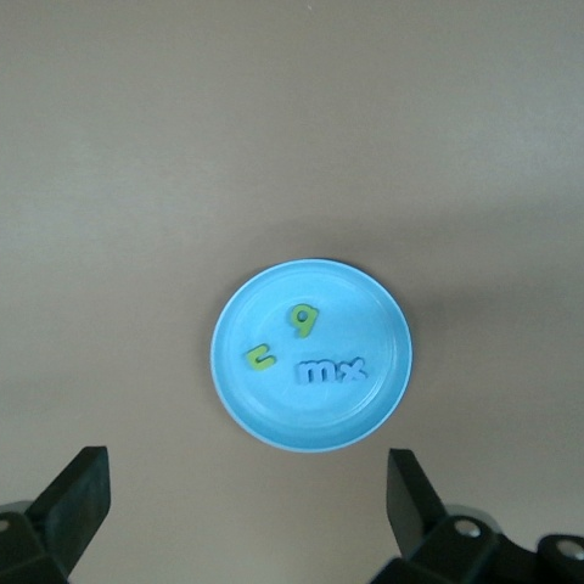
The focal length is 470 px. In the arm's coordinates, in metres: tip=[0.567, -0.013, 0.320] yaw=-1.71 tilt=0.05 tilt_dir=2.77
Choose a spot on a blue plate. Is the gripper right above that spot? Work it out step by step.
Blue plate: at (313, 341)
Spot straight below the gripper: (271, 314)
Gap right in the picture ≈ 0.042 m
Gap up in the picture ≈ -0.028 m
Picture right, in the arm's axes = (cos(yaw), sin(yaw)) = (cos(-1.71), sin(-1.71)) = (-0.139, -0.990)
Picture up, in the arm's axes = (-sin(yaw), cos(yaw)) = (0.990, -0.139)
Move = gap right × picture right + gap up × picture up = 0.042 × (-0.139, -0.990) + (-0.028) × (0.990, -0.139) = (-0.034, -0.038) m
Goal = tip + move = (0.567, -0.013) + (-0.034, -0.038) = (0.533, -0.051) m
Distance to move = √((-0.034)² + (-0.038)²) = 0.051 m
Lined up (within 0.02 m)? 0.051 ≥ 0.02, so no
